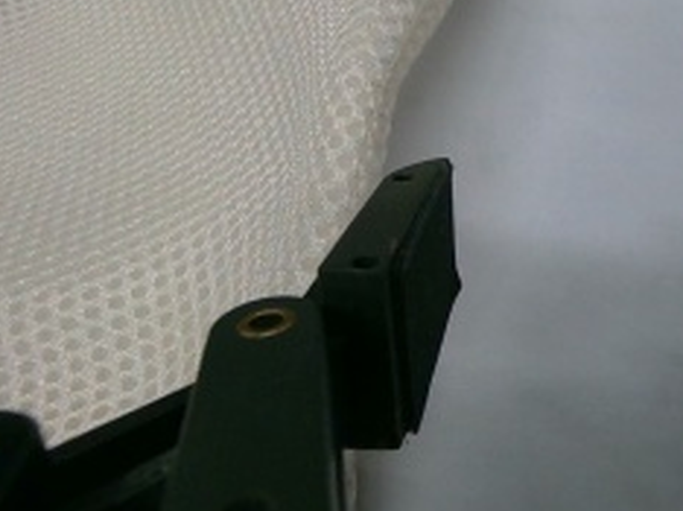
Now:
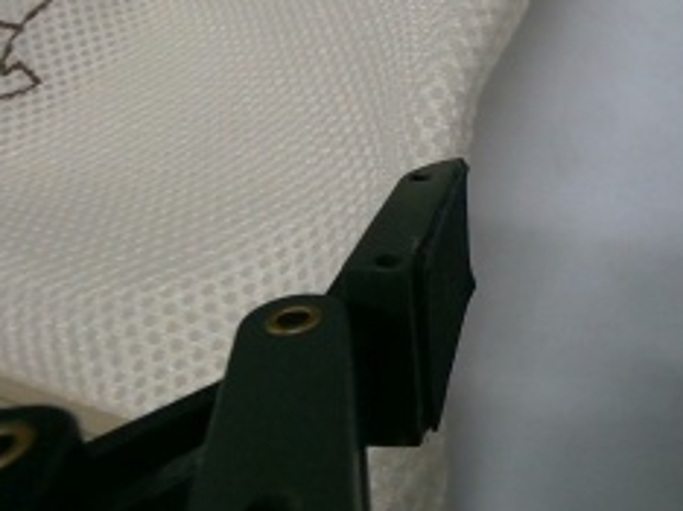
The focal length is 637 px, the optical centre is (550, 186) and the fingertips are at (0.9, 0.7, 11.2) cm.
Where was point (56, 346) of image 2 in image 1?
out of view
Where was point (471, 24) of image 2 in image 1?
[391, 12]
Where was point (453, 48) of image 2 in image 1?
[372, 36]
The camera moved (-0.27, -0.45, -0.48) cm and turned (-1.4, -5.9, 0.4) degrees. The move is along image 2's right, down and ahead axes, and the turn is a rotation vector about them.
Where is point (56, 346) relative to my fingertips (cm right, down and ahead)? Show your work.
Match in image 1: out of view, so can't triangulate
Depth by eye ≈ 14.4 cm
Right of the camera ≈ -11.3 cm
Down from the camera ≈ 3.7 cm
Offset = (right, down, depth) - fingertips = (-11.3, 3.7, 14.4) - (0.9, 0.7, 11.2) = (-12.2, 3.0, 3.2) cm
Between the fingers? no
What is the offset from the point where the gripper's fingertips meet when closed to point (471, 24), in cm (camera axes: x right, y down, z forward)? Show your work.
Match in image 1: (391, 12)
Lens distortion: small
With the camera's turn undone = (391, 12) rotated by (1.4, 5.9, -0.4) degrees = (457, 0)
Disparity in y = 0 - 24 = -24 px
Pixels from centre = 0 - 186 = -186 px
Depth = (focal length × move down - pixels from centre × move ahead) / disparity = (637 × (-0.45) - (-186) × (-0.48)) / (-24) = (-286.65 - 89.28) / (-24) = -375.93 / (-24) = 15.7 cm
Right of the camera = (x - centre x) × depth / focal length = (471 - 550) × 15.7 / 637 = -1.9 cm
Down from the camera = (y - centre y) × depth / focal length = (24 - 186) × 15.7 / 637 = -4.0 cm
Offset = (right, down, depth) - fingertips = (-1.9, -4.0, 15.7) - (0.9, 0.7, 11.2) = (-2.8, -4.7, 4.5) cm
Between the fingers? no
